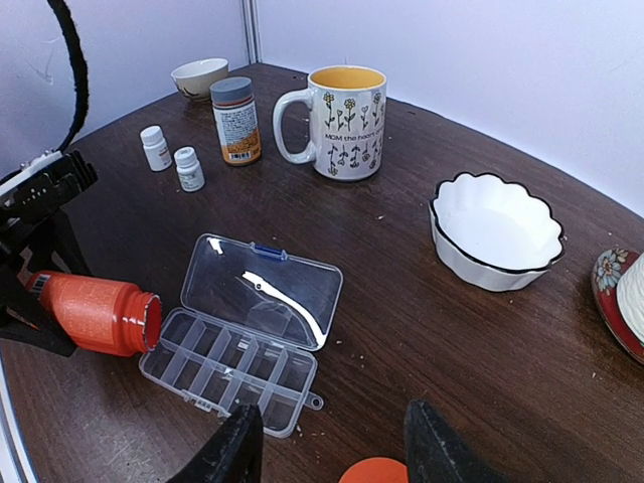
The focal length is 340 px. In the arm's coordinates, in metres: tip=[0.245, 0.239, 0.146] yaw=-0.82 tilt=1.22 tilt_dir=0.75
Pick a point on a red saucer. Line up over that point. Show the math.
Red saucer: at (614, 262)
Where the gripper would land: (337, 475)
Offset right in the picture ≈ 0.316 m
Offset up in the picture ≈ 0.160 m
Picture right, in the arm's axes = (cos(yaw), sin(yaw)) = (cos(-0.82), sin(-0.82)) = (0.682, -0.731)
Picture up, in the arm's axes = (-sin(yaw), cos(yaw)) = (0.731, 0.682)
Move = offset right × picture right + offset up × picture up = 0.316 × (0.682, -0.731) + 0.160 × (0.731, 0.682) = (0.332, -0.122) m
Goal = tip + move = (0.245, 0.239) + (0.332, -0.122) = (0.577, 0.117) m
Distance to move = √(0.332² + (-0.122)²) = 0.354 m
Lined up already (within 0.02 m)? 0.354 ≥ 0.02, so no
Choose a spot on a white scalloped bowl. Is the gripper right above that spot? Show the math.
White scalloped bowl: at (497, 235)
Where the gripper would land: (337, 475)
Offset right in the picture ≈ 0.173 m
Offset up in the picture ≈ 0.208 m
Picture right, in the arm's axes = (cos(yaw), sin(yaw)) = (cos(-0.82), sin(-0.82)) = (0.682, -0.731)
Picture up, in the arm's axes = (-sin(yaw), cos(yaw)) = (0.731, 0.682)
Move = offset right × picture right + offset up × picture up = 0.173 × (0.682, -0.731) + 0.208 × (0.731, 0.682) = (0.270, 0.015) m
Goal = tip + move = (0.245, 0.239) + (0.270, 0.015) = (0.515, 0.254) m
Distance to move = √(0.270² + 0.015²) = 0.270 m
Lined up (within 0.02 m)? 0.270 ≥ 0.02, so no
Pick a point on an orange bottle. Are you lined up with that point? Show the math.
Orange bottle: at (108, 316)
Where the gripper would land: (337, 475)
Offset right in the picture ≈ -0.143 m
Offset up in the picture ≈ 0.071 m
Picture right, in the arm's axes = (cos(yaw), sin(yaw)) = (cos(-0.82), sin(-0.82)) = (0.682, -0.731)
Picture up, in the arm's axes = (-sin(yaw), cos(yaw)) = (0.731, 0.682)
Move = offset right × picture right + offset up × picture up = -0.143 × (0.682, -0.731) + 0.071 × (0.731, 0.682) = (-0.046, 0.153) m
Goal = tip + move = (0.245, 0.239) + (-0.046, 0.153) = (0.199, 0.392) m
Distance to move = √((-0.046)² + 0.153²) = 0.160 m
Lined up (within 0.02 m)? 0.160 ≥ 0.02, so no
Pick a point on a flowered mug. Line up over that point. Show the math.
Flowered mug: at (345, 96)
Where the gripper would land: (337, 475)
Offset right in the picture ≈ 0.019 m
Offset up in the picture ≈ 0.301 m
Picture right, in the arm's axes = (cos(yaw), sin(yaw)) = (cos(-0.82), sin(-0.82)) = (0.682, -0.731)
Picture up, in the arm's axes = (-sin(yaw), cos(yaw)) = (0.731, 0.682)
Move = offset right × picture right + offset up × picture up = 0.019 × (0.682, -0.731) + 0.301 × (0.731, 0.682) = (0.233, 0.191) m
Goal = tip + move = (0.245, 0.239) + (0.233, 0.191) = (0.478, 0.430) m
Distance to move = √(0.233² + 0.191²) = 0.301 m
Lined up already (within 0.02 m)? 0.301 ≥ 0.02, so no
